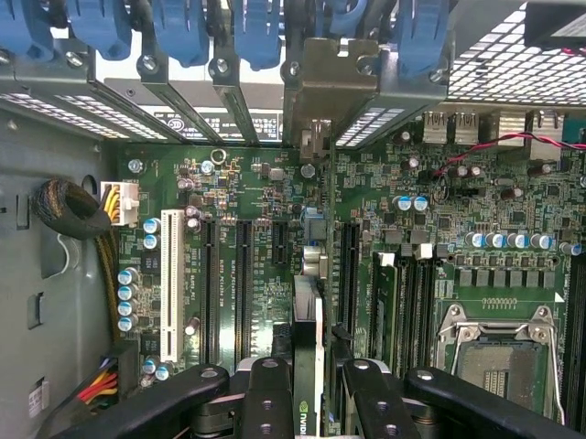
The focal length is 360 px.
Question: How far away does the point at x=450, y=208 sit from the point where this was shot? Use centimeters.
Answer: 21.6 centimeters

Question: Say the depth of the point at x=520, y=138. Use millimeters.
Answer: 185 millimeters

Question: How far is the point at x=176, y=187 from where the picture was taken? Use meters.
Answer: 0.210 meters

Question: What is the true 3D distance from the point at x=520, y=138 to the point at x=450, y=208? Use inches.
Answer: 2.1 inches

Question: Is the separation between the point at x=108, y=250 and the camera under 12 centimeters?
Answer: nope

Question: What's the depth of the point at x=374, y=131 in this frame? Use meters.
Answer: 0.157 meters

